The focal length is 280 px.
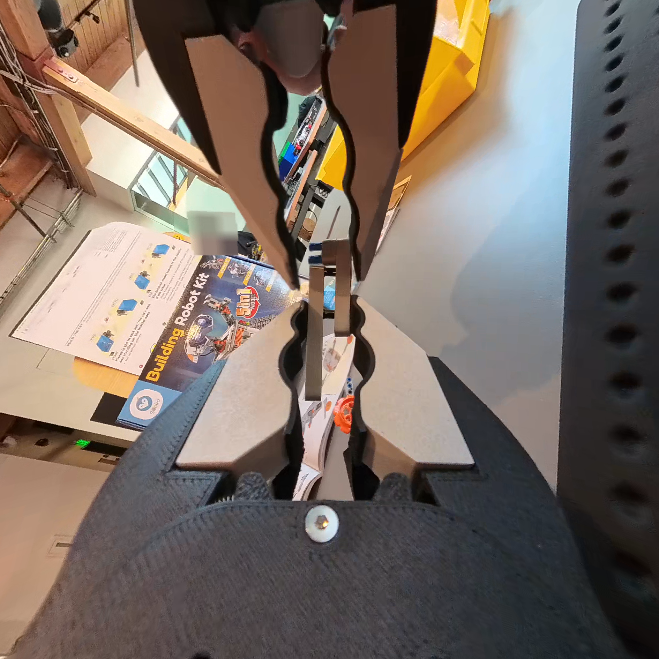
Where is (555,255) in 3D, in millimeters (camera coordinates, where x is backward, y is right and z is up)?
(-185, 150, 49)

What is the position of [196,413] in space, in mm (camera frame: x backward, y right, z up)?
(-76, -36, -23)

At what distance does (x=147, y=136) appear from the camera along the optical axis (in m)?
2.75

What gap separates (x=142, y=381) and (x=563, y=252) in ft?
1.71

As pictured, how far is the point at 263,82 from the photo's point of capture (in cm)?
10.0

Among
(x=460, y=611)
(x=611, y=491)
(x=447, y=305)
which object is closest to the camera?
(x=460, y=611)

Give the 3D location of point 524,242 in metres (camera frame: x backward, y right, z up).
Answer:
(-0.210, 0.146, 0.065)

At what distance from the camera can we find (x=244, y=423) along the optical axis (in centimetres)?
7.3

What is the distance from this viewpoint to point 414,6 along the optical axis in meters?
0.09

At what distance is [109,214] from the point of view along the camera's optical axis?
13.481ft

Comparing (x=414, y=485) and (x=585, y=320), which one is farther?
(x=585, y=320)

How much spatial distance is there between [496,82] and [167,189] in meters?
4.94

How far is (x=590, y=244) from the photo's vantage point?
0.15 meters

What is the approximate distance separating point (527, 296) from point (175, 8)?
0.737 feet

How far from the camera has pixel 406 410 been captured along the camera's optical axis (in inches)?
3.00

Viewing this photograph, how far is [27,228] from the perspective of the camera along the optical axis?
360.0cm

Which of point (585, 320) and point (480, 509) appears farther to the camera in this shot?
point (585, 320)

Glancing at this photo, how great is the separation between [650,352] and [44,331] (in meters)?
0.76

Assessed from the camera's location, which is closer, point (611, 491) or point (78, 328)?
point (611, 491)

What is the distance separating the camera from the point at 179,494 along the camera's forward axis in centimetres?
5.9

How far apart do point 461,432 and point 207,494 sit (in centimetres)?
6.0

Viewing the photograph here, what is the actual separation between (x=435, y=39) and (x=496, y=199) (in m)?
0.23

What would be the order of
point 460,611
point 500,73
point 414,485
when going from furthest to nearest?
point 500,73
point 414,485
point 460,611
